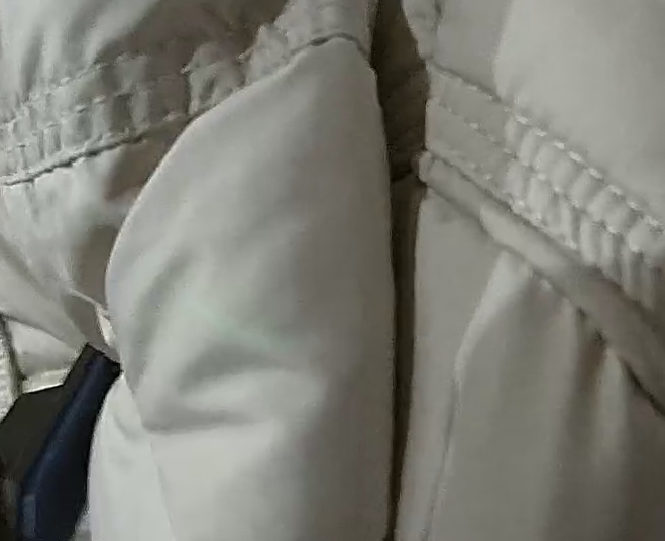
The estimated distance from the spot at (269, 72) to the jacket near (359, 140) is 1.3 cm.
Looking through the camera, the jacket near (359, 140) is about 6.9 cm away.
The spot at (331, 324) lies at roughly 6.4 cm from the camera.
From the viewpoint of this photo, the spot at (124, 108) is 7.2 cm away.
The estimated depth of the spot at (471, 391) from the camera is 6.5 cm.
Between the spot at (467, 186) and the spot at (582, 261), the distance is 1.6 cm.
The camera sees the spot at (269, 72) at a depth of 7.0 cm.
